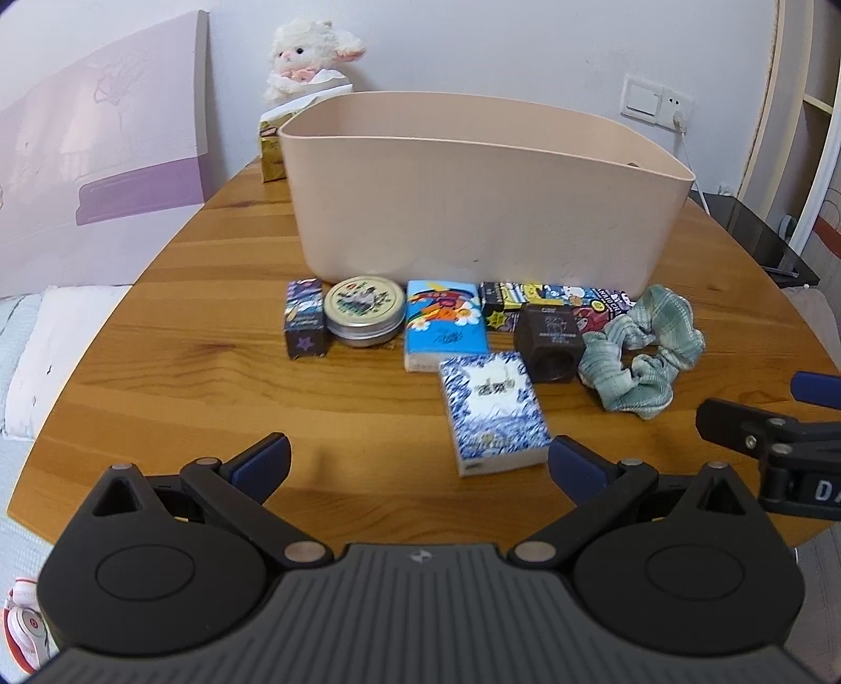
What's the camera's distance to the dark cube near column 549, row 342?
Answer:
207 mm
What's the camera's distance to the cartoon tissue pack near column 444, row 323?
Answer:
228 mm
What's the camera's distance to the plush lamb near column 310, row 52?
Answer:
449 mm
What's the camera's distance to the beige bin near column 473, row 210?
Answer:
221 mm
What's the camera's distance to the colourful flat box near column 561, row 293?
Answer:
252 mm
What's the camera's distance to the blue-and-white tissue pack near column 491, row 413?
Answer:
183 mm
